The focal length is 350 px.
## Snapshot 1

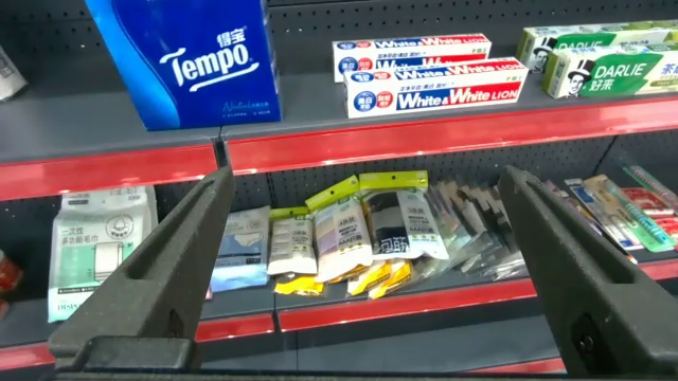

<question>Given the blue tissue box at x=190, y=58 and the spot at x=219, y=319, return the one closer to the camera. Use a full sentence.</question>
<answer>Of the blue tissue box at x=190, y=58 and the spot at x=219, y=319, the camera is closer to the blue tissue box at x=190, y=58.</answer>
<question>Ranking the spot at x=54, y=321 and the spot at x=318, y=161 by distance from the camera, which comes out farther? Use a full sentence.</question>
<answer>Seen from the camera, of the spot at x=54, y=321 and the spot at x=318, y=161 the further one is the spot at x=54, y=321.</answer>
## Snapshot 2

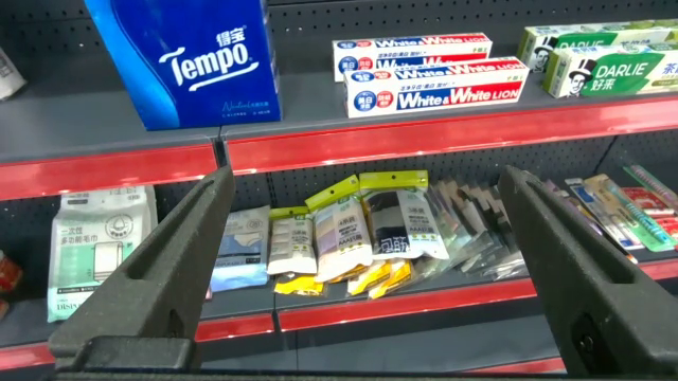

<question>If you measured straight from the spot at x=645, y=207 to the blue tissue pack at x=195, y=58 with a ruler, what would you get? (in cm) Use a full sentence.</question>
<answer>From the spot at x=645, y=207 to the blue tissue pack at x=195, y=58 it is 105.2 centimetres.</answer>
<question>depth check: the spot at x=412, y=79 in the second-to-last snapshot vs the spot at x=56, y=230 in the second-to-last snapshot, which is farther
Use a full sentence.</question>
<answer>Comparing the spot at x=412, y=79 in the second-to-last snapshot with the spot at x=56, y=230 in the second-to-last snapshot, the object at greater depth is the spot at x=56, y=230 in the second-to-last snapshot.</answer>
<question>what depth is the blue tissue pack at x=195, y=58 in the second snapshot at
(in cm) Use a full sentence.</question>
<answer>Looking through the camera, the blue tissue pack at x=195, y=58 in the second snapshot is about 35.2 centimetres away.</answer>
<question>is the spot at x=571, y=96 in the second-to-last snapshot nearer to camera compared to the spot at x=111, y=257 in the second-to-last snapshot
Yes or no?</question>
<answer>yes</answer>
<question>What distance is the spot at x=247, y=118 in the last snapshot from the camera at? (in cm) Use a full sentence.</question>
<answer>The spot at x=247, y=118 in the last snapshot lies at roughly 40.1 centimetres from the camera.</answer>
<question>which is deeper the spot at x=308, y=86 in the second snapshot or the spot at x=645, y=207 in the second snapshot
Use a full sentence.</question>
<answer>Depth comparison of the spot at x=308, y=86 in the second snapshot and the spot at x=645, y=207 in the second snapshot: the farther is the spot at x=645, y=207 in the second snapshot.</answer>
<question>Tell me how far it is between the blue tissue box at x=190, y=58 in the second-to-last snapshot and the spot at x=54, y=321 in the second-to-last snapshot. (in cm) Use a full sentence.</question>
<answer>Taking depth into account, the blue tissue box at x=190, y=58 in the second-to-last snapshot and the spot at x=54, y=321 in the second-to-last snapshot are 64.0 centimetres apart.</answer>
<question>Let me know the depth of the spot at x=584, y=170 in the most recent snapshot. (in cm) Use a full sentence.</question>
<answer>The estimated depth of the spot at x=584, y=170 in the most recent snapshot from the camera is 93.6 centimetres.</answer>
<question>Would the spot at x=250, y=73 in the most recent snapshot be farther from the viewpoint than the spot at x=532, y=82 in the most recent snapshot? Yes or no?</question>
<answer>no</answer>
